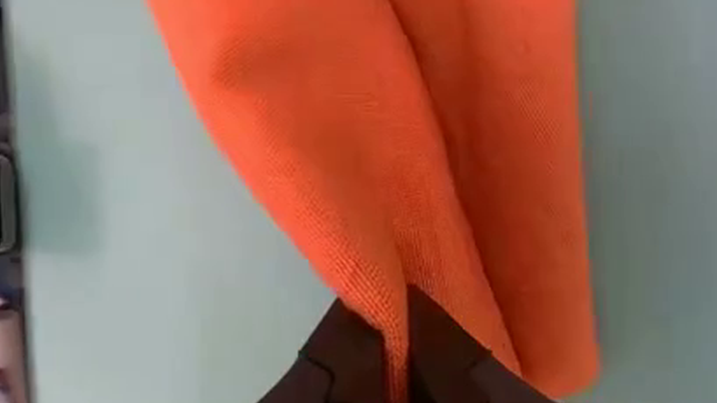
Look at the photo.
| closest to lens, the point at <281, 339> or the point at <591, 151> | point at <591, 151> |
